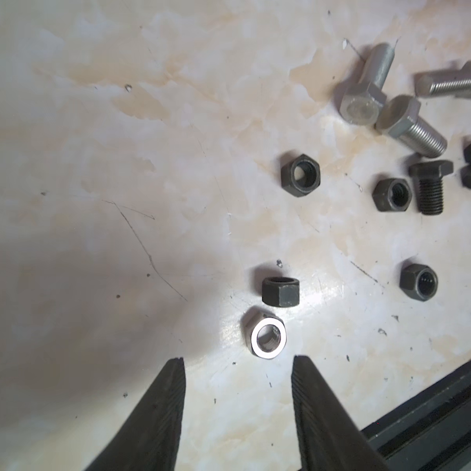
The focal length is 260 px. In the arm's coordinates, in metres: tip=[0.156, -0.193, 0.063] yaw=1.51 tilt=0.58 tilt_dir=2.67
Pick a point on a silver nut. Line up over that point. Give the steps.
Silver nut: pixel (264, 326)
Spot straight below the gripper: (206, 326)
Offset right in the picture ~ 0.031 m
Offset up in the picture ~ 0.000 m
Picture right, in the arm's axes = (cos(yaw), sin(yaw)) = (cos(1.51), sin(1.51)) = (0.061, 0.998)
Picture up, in the arm's axes = (-sin(yaw), cos(yaw)) = (-0.998, 0.061)
Move = offset right * picture right + offset up * picture up = 0.031 * (0.061, 0.998) + 0.000 * (-0.998, 0.061) = (0.002, 0.031) m
Goal = tip + move = (0.156, -0.193) + (0.002, 0.031) = (0.158, -0.162) m
Length of the move = sqrt(0.002**2 + 0.031**2) = 0.031 m
Lined up to begin with (within 0.02 m)? 0.031 >= 0.02, so no
